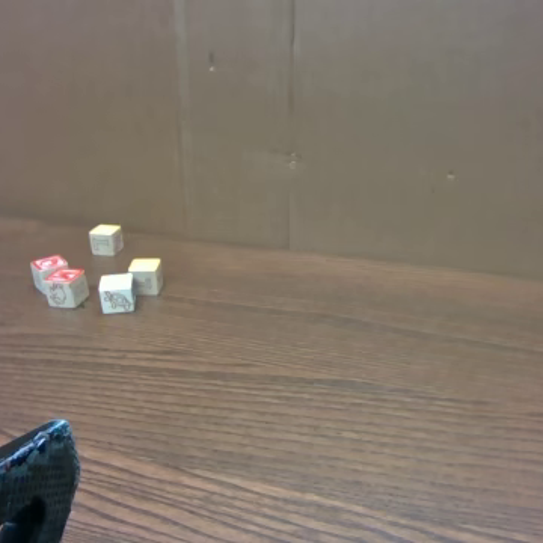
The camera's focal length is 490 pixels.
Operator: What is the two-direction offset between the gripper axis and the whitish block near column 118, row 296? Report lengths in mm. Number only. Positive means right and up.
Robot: [-192, -154]
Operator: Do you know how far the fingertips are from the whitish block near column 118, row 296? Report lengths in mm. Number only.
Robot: 433
